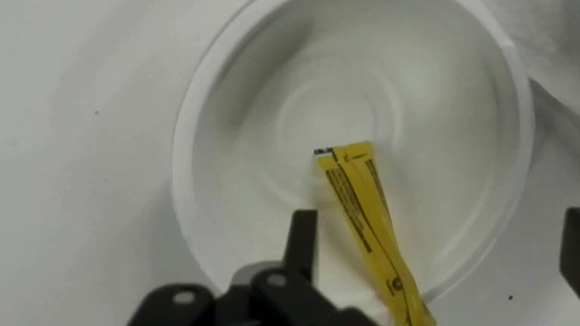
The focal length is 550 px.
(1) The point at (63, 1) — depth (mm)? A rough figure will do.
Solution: 222 millimetres
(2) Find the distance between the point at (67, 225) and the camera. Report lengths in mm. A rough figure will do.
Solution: 249 millimetres
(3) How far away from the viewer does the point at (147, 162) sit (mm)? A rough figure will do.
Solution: 250 millimetres
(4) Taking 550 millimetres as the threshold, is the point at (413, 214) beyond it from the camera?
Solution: No
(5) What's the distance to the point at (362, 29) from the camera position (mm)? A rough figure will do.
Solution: 251 millimetres
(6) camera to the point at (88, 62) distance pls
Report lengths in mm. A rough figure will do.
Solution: 231 millimetres
